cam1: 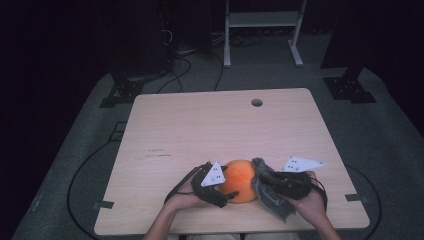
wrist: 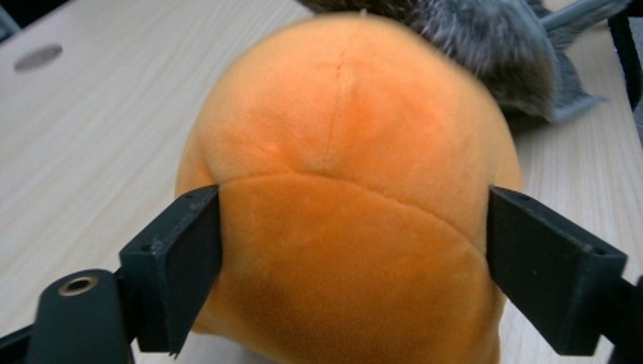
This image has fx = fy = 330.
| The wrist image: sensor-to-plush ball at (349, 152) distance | 3 inches |
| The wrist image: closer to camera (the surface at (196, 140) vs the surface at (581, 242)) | The surface at (581, 242) |
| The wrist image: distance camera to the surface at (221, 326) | 4 inches |
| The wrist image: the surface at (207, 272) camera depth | 3 inches |
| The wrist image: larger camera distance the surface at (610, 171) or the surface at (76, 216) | The surface at (76, 216) |
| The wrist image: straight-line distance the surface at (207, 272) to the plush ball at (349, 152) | 2 inches |
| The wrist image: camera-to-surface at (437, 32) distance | 4 inches |
